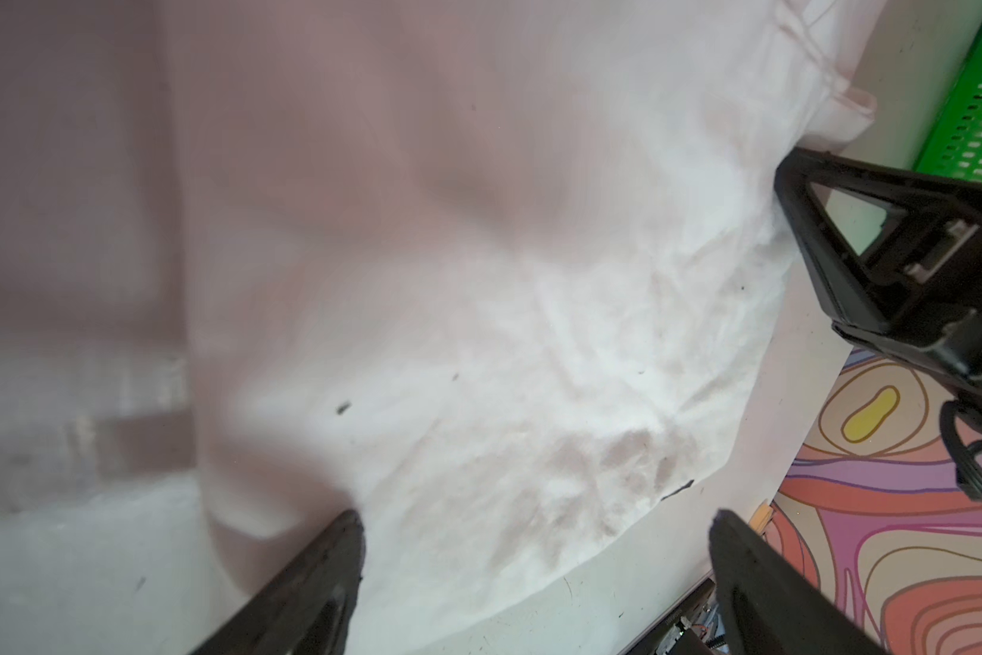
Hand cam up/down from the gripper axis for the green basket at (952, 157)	up
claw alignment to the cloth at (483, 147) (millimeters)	left by 11 and up by 77
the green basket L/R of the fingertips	right
